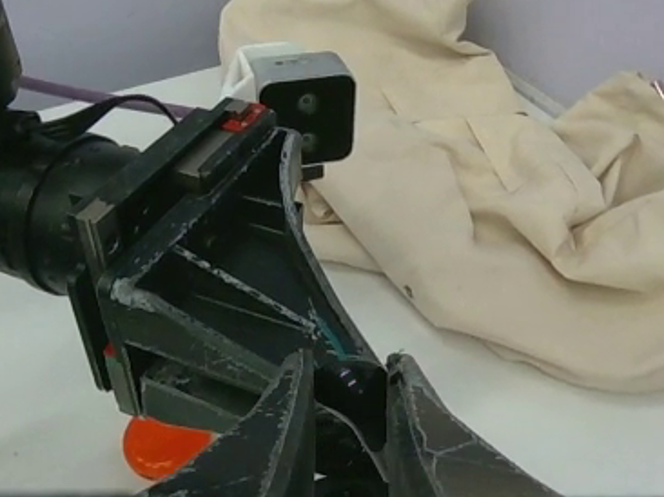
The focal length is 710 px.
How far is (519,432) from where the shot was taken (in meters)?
0.42

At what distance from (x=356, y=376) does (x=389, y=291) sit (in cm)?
36.6

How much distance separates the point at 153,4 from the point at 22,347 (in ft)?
1.29

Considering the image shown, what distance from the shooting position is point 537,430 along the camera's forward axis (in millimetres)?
417

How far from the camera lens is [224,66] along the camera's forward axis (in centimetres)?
62.4

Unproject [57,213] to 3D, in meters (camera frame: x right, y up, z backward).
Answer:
(-0.088, 0.011, -0.231)

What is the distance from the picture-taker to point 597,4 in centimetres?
58.7

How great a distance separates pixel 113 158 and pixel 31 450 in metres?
0.24

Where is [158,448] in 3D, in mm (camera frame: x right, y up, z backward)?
(-94, -109, -383)

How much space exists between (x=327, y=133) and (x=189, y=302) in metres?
0.12

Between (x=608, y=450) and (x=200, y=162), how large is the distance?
309 mm

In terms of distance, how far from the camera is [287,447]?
3.67 inches

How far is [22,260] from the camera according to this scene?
240mm

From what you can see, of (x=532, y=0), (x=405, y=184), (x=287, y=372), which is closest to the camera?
(x=287, y=372)

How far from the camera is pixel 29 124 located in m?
0.26

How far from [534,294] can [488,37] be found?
361mm

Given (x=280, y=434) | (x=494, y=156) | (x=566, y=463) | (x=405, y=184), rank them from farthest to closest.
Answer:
(x=494, y=156), (x=405, y=184), (x=566, y=463), (x=280, y=434)

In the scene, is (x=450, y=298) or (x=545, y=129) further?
(x=545, y=129)

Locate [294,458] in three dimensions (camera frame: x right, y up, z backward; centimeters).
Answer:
(-0.5, -2.7, -9.2)

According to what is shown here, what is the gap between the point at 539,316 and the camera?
44.3 cm

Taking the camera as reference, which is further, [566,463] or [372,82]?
[372,82]

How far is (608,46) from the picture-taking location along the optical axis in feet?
1.94
